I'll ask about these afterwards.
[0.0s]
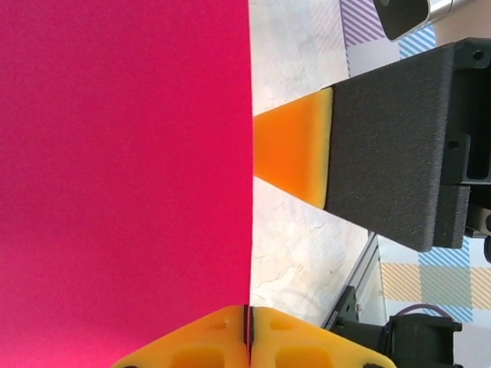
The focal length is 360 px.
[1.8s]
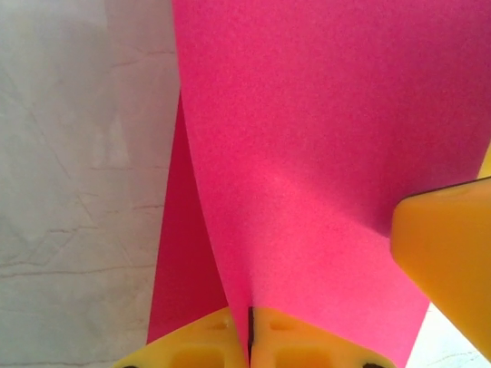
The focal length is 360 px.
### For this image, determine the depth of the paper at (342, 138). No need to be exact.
10 cm

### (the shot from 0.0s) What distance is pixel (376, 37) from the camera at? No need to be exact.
60 cm

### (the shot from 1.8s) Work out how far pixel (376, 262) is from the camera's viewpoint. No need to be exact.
12 cm

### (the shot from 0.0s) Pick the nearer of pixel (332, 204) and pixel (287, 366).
pixel (287, 366)

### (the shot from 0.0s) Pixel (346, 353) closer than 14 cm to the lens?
yep

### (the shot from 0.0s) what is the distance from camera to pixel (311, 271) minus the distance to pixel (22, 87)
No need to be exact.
27 cm

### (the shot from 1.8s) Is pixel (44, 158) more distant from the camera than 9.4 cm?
nope

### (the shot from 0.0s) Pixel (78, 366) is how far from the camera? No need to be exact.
17 cm

